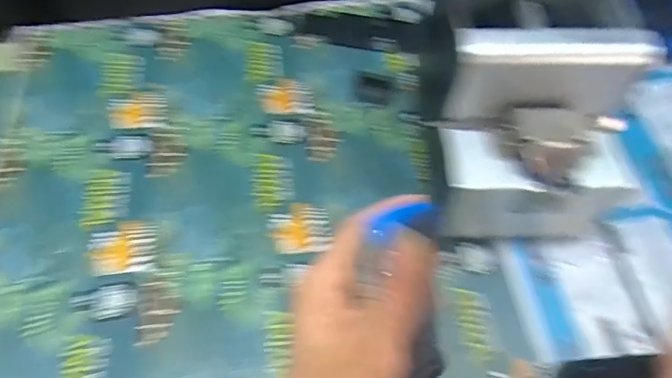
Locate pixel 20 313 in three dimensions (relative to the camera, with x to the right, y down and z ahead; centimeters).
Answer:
(-23.2, 9.2, 35.5)

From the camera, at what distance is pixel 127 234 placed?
0.393 metres

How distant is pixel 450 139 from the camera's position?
343mm

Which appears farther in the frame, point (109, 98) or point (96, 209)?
point (109, 98)

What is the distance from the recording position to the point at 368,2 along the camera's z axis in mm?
554

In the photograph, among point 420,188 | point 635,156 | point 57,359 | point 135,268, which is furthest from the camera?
point 635,156

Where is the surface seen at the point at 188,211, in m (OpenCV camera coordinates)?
(-0.125, 0.019, 0.407)

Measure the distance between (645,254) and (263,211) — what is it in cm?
31.1

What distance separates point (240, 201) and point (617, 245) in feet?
1.026

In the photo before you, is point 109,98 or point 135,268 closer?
point 135,268

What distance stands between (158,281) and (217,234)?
2.26 inches

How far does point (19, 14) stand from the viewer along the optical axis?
0.517 metres

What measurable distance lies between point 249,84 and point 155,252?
191mm

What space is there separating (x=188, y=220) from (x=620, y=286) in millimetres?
345

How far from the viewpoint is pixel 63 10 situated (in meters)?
0.534

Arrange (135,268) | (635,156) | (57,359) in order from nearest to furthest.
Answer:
(57,359)
(135,268)
(635,156)

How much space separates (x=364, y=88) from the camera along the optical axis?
48.4 cm

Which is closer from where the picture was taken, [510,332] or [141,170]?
[510,332]

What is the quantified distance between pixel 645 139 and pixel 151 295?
465mm

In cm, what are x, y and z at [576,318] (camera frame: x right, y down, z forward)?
(17.8, 9.6, 35.8)

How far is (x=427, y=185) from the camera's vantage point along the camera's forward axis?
0.415 meters

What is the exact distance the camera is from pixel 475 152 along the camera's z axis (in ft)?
1.113

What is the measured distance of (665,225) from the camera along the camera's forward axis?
0.403m
